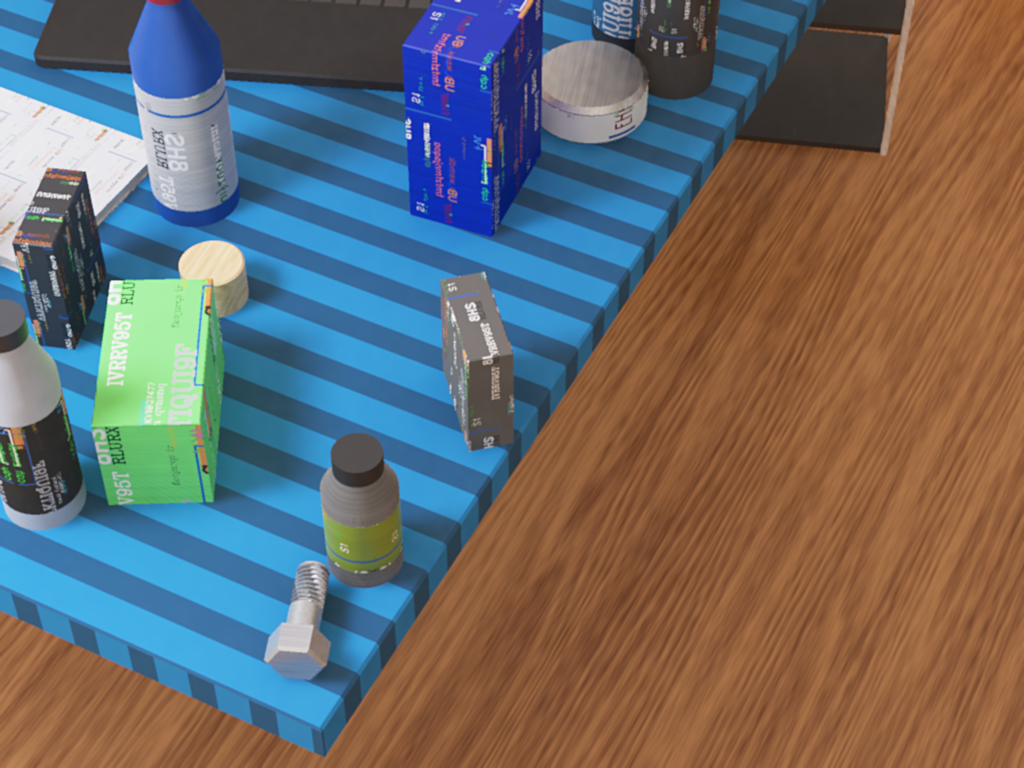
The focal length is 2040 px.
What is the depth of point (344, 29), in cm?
156.2
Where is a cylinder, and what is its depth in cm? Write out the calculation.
Location: (218, 269)
Edges: (193, 247), (246, 300)
Apparent span = √((246 − 193)² + (300 − 247)²) = 75 px
True span ≈ 5.0 cm
Depth = focal length × true span ÷ apparent span = 2040 × 5.0 ÷ 75 = 136.0 cm
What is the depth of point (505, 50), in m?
1.332
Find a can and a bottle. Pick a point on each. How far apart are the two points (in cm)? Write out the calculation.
Can: at (592, 92), depth ≈ 147.6 cm
Bottle: at (361, 513), depth ≈ 116.8 cm
Offset across the image ≈ 31.9 cm
Depth offset = 147.6 − 116.8 = 30.8 cm
Total distance = √(offset across the image² + depth offset²) = √(31.9² + 30.8²) = 44.3 cm
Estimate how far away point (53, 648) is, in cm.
225.5
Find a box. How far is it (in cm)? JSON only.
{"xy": [472, 109], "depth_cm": 134.4}
